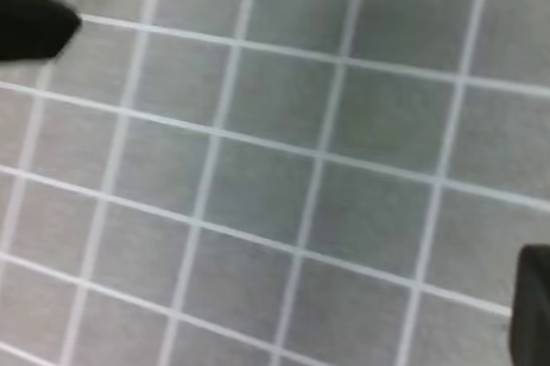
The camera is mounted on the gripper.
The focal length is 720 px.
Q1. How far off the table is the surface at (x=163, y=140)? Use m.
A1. 0.000m

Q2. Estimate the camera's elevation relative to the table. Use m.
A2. 0.267m

